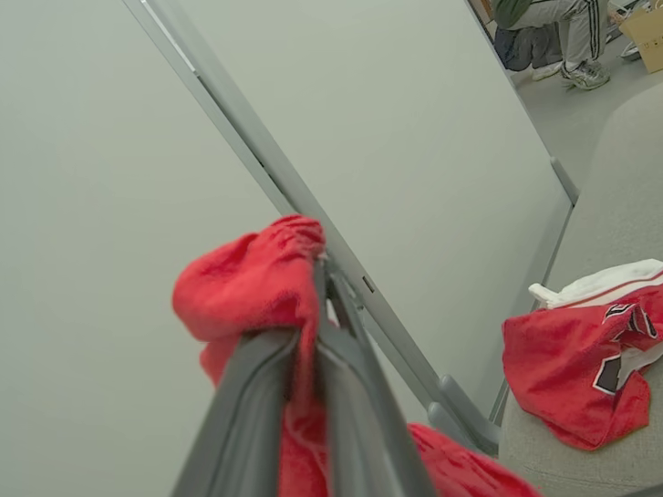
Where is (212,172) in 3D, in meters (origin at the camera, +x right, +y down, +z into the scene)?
(-0.167, -0.107, 0.611)

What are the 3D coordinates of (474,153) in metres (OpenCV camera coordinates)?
(0.336, -0.224, 1.070)

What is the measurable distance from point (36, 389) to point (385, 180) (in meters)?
0.650

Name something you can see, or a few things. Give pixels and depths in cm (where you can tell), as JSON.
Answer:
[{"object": "jersey", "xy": [591, 362], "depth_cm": 47.4}, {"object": "red garment", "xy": [245, 286]}]

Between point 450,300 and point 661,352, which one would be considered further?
point 450,300

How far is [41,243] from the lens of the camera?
1.466ft

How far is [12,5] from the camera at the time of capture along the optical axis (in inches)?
18.43

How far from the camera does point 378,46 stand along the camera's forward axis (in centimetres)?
92.0

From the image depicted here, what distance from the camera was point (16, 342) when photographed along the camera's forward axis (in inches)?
16.32

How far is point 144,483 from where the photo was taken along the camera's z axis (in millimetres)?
471

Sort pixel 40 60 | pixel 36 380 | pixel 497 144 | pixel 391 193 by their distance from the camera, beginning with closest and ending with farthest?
pixel 36 380 < pixel 40 60 < pixel 391 193 < pixel 497 144

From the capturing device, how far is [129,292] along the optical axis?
0.502m

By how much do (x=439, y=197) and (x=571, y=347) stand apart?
1.660 ft

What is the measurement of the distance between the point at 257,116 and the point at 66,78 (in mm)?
275

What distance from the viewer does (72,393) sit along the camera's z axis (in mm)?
440

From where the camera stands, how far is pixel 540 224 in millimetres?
1192

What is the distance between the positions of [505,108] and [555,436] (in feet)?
3.085

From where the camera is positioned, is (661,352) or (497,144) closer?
(661,352)
